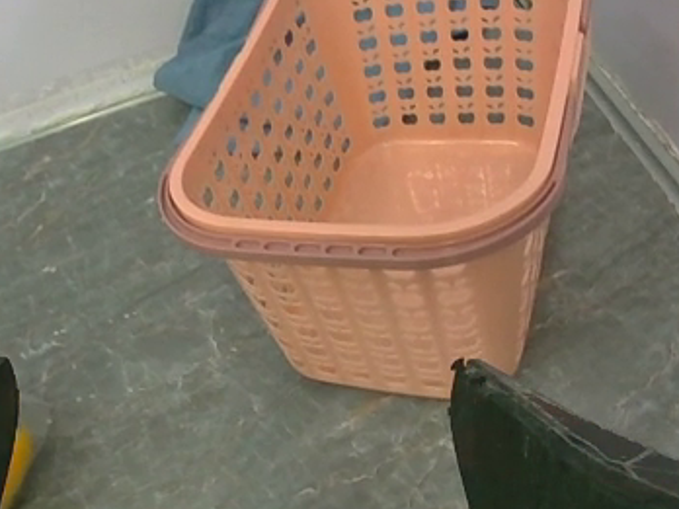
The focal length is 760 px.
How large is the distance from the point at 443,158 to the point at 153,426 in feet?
0.98

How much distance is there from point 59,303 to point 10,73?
0.31 meters

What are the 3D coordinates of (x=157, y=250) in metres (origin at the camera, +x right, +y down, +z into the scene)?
(-0.152, -0.003, 0.619)

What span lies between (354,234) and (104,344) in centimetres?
30.0

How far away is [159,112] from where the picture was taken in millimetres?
758

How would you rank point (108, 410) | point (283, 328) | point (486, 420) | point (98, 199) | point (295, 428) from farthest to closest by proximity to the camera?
1. point (98, 199)
2. point (108, 410)
3. point (295, 428)
4. point (283, 328)
5. point (486, 420)

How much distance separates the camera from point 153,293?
58.7 cm

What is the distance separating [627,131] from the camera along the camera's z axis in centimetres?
60.2

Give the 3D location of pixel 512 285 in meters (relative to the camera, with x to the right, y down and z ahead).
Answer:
(0.083, 0.016, 0.384)

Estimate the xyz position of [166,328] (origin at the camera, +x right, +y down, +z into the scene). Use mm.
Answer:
(-130, 56, 559)

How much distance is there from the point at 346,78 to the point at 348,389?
0.24 metres

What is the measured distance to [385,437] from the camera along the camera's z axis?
0.46 meters

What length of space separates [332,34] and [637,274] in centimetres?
26.3

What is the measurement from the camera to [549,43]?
0.53m

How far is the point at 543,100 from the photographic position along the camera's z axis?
0.57 meters

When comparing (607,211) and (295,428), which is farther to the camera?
(607,211)

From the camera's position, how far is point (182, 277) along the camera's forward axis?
1.943ft

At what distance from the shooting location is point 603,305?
49.9 centimetres

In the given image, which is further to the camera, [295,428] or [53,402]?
[53,402]

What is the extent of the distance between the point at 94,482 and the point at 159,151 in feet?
1.11

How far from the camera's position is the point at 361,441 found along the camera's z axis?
0.47 meters

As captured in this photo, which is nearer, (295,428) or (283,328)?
(283,328)

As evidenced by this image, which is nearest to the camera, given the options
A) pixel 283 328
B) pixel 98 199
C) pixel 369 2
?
pixel 283 328
